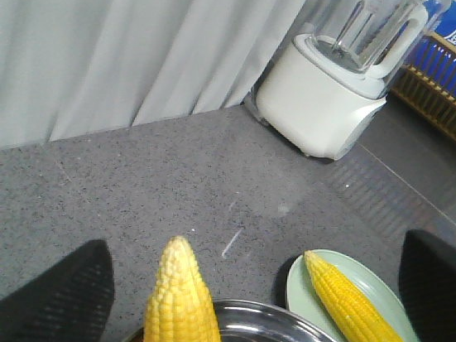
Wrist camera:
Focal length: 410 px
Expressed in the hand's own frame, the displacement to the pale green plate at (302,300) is 2.5 inches right, 10.6 inches down and 11.7 inches forward.
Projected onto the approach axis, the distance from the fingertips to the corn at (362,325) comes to 10.3 inches.
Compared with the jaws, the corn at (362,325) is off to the right.
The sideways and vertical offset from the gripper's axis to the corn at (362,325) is 5.0 inches right and 10.8 inches down.
